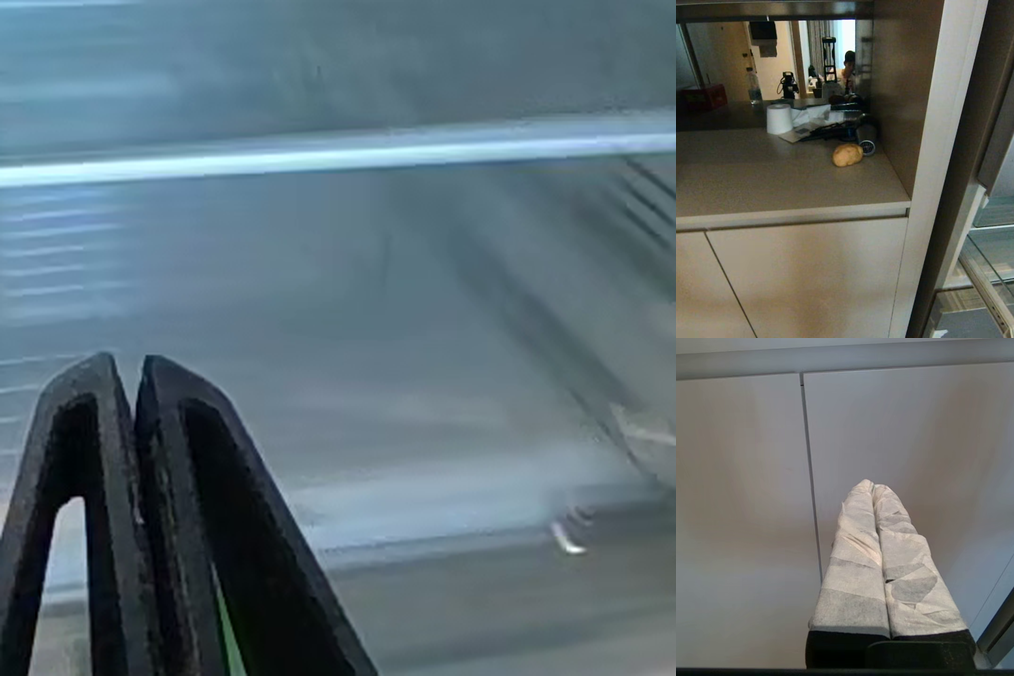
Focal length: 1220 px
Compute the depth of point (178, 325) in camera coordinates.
Approximately 59.9 cm.
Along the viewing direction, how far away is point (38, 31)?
Approximately 49.6 cm.
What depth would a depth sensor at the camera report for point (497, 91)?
Approximately 62.1 cm.
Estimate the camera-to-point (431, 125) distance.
Approximately 62.0 cm.
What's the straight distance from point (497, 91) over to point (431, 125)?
Approximately 3.3 cm.
